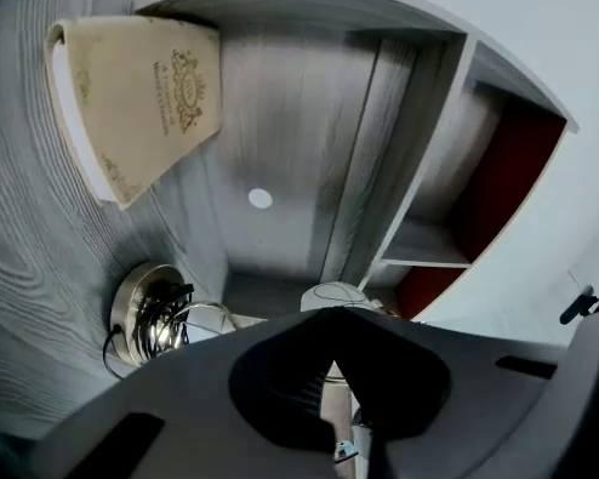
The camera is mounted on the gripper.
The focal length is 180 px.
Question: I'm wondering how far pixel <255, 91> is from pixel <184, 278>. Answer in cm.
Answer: Approximately 35.8 cm.

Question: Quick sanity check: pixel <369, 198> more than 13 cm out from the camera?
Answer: Yes.

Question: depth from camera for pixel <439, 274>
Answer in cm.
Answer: Approximately 36.3 cm.

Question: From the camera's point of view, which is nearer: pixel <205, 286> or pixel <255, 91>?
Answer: Pixel <255, 91>.

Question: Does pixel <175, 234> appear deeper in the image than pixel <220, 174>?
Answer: No.

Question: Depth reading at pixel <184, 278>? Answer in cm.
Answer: Approximately 34.0 cm.

